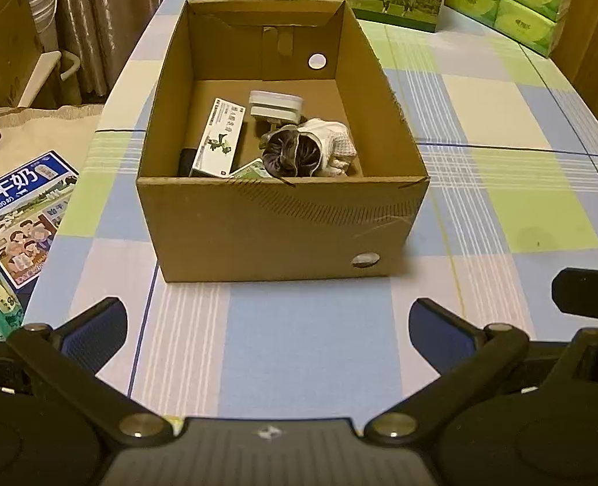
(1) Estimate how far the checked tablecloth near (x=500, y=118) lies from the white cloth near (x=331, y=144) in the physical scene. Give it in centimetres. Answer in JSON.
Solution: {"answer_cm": 31.5}
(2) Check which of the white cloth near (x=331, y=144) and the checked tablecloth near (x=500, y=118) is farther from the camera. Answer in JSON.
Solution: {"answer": "checked tablecloth"}
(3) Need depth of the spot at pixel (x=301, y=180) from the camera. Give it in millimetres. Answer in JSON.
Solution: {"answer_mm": 292}
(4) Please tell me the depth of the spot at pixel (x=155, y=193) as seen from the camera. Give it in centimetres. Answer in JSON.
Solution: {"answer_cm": 28.7}
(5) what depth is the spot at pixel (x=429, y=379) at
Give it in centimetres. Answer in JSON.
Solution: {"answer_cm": 34.5}
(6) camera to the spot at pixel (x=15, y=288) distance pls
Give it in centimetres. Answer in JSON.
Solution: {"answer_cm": 51.8}
